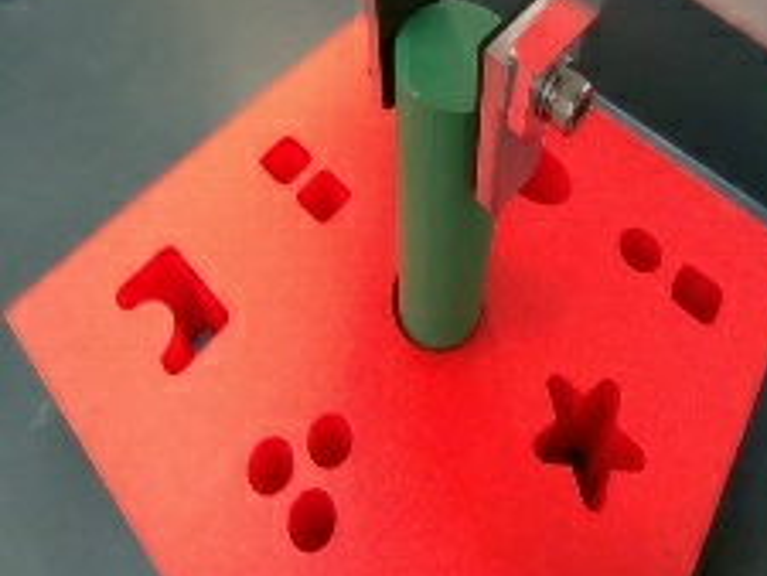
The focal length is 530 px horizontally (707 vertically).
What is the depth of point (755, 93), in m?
0.280
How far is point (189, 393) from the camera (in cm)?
18.6
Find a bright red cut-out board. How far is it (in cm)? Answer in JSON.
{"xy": [427, 499], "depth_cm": 17.1}
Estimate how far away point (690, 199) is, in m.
0.236
